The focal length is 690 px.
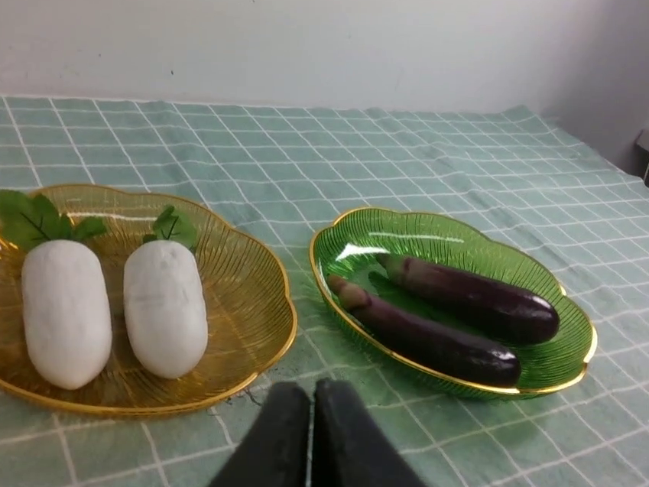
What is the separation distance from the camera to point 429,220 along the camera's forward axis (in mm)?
701

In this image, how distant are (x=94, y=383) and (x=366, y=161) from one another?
1.823 ft

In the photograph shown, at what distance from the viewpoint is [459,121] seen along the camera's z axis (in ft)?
3.83

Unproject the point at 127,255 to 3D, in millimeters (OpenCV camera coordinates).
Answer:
(-161, 10, 557)

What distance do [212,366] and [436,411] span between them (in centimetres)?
18.0

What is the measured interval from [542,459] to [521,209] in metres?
0.46

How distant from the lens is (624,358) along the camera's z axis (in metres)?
0.70

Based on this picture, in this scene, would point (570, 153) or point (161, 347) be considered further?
point (570, 153)

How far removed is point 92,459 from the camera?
403mm

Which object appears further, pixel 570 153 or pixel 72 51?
pixel 570 153

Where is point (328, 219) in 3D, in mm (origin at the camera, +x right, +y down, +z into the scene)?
(4, -27, 754)

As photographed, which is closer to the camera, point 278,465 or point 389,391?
point 278,465

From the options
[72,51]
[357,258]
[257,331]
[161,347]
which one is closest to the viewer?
[161,347]

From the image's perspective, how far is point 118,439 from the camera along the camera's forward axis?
0.42 metres

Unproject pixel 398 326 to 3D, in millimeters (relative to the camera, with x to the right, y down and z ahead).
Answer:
(58, 65, 539)

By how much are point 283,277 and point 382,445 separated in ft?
1.48

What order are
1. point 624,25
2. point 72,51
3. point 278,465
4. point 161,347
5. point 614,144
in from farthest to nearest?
point 614,144, point 624,25, point 72,51, point 161,347, point 278,465

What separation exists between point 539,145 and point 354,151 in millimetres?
414

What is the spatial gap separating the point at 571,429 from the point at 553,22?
2.454ft

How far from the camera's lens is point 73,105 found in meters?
0.80

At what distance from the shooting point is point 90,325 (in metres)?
0.43

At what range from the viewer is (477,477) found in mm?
498

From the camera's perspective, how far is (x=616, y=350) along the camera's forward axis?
2.303 ft
